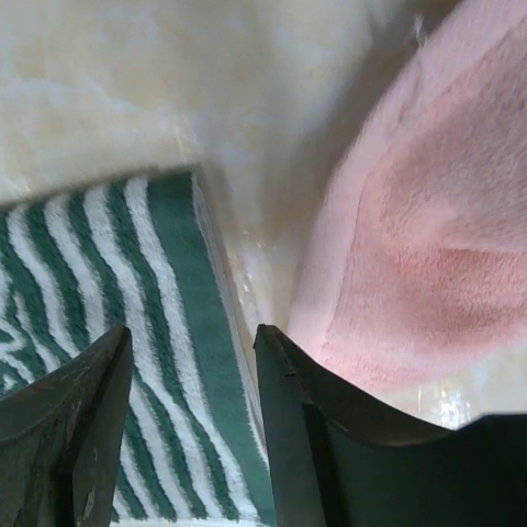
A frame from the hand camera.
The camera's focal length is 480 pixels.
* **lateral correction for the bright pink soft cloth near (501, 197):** right
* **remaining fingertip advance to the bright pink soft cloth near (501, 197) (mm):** 12
